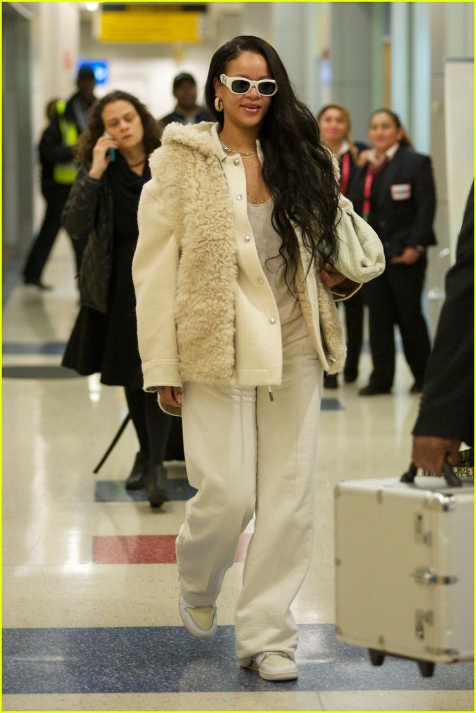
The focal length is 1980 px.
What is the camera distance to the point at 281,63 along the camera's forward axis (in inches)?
225

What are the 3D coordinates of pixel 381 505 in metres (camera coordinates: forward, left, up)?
(4.37, -0.32, -0.33)

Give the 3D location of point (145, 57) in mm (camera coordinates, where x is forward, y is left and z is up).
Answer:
(68770, 3209, 10403)

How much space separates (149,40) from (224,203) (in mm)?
53289

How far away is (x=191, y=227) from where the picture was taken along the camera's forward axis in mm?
5682

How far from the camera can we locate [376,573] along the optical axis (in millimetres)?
4431

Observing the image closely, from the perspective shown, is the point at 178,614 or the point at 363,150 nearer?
the point at 178,614

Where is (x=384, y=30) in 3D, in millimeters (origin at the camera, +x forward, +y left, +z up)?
(26842, -1991, 4438)

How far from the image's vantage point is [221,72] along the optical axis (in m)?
5.82

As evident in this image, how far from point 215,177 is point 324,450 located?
5.68 meters

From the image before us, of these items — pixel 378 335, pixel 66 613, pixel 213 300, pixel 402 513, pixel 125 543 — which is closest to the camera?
pixel 402 513

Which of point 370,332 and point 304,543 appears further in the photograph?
point 370,332

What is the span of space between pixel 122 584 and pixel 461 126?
6.81m

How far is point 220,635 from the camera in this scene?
6520 mm

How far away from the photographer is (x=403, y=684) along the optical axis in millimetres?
5803

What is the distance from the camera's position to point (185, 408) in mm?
5876

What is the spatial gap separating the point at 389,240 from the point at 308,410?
827cm

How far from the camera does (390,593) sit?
14.4 ft

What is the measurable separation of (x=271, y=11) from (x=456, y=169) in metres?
27.4

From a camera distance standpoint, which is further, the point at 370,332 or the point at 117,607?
the point at 370,332

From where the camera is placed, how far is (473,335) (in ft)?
14.3

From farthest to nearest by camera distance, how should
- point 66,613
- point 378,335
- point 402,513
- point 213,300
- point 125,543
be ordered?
1. point 378,335
2. point 125,543
3. point 66,613
4. point 213,300
5. point 402,513

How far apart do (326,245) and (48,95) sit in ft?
115
